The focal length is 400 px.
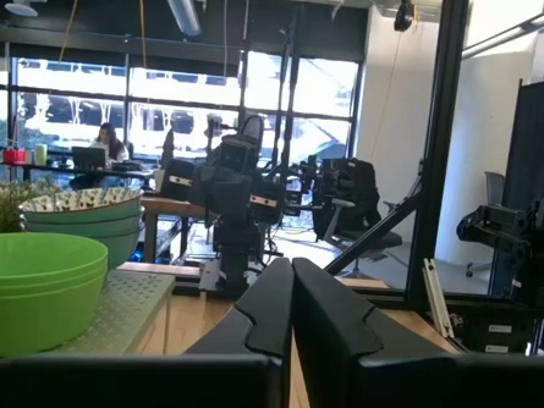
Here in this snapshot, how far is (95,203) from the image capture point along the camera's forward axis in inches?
16.15

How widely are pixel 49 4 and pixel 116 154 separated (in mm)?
1660

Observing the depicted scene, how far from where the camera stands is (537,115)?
263.0 cm

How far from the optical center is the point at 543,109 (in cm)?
259.3

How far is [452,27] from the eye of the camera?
72.2 centimetres

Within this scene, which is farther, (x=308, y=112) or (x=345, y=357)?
(x=308, y=112)

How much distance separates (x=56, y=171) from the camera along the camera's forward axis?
13.320ft

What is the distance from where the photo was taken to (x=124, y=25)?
4.018m

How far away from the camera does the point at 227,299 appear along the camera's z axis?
0.750 meters

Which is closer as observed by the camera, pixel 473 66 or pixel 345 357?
pixel 345 357

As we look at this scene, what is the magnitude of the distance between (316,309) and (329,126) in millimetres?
4260

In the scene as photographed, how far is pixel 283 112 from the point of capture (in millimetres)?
4171

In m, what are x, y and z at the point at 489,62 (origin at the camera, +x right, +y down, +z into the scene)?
(2.066, -1.342, 3.829)

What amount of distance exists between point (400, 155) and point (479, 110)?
823 millimetres

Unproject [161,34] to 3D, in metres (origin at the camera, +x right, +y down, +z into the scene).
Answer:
(-1.135, -1.745, 4.048)

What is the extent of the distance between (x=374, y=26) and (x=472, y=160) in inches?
65.34

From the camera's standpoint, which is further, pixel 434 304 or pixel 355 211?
pixel 355 211

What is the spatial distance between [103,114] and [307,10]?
239.1 cm

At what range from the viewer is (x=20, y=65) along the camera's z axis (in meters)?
3.997

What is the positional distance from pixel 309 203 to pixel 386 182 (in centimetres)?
123.7

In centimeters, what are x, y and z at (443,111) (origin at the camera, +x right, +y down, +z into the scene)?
(31.5, -17.0, 74.2)

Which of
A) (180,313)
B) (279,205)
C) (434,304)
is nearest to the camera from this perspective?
(279,205)

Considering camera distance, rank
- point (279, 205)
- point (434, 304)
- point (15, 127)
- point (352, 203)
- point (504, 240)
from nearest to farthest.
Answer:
point (279, 205) < point (434, 304) < point (504, 240) < point (352, 203) < point (15, 127)
